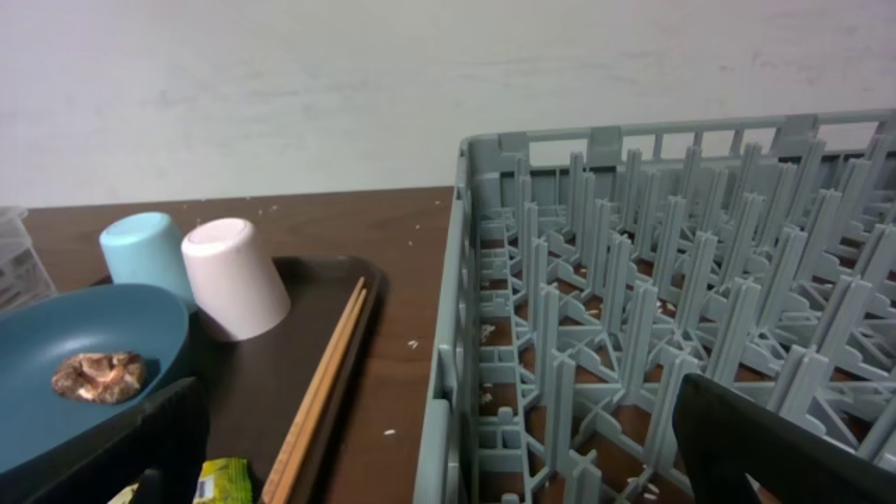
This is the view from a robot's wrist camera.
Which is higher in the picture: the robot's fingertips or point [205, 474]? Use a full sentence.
The robot's fingertips are higher in the picture.
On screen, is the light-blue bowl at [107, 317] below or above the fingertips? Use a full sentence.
In the image, the light-blue bowl at [107, 317] is above the fingertips.
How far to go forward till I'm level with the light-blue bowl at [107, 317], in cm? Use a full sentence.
Measured along the approach axis, the fingertips are short of the light-blue bowl at [107, 317] by 23.9 centimetres.
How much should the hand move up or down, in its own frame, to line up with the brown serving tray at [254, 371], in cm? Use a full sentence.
The up/down move of the end effector in its own frame that lines it up with the brown serving tray at [254, 371] is 15.4 centimetres down.
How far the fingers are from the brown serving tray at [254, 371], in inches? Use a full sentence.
Distance from the claw tips to the brown serving tray at [254, 371] is estimated at 11.5 inches.
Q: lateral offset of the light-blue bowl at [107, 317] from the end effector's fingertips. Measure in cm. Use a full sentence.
The TCP must translate sideways to align with the light-blue bowl at [107, 317], by 27.8 centimetres to the left.
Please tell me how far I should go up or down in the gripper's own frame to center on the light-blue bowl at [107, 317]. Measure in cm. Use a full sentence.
The up/down offset of the light-blue bowl at [107, 317] from the tool axis, in the gripper's frame, is 13.2 centimetres down.
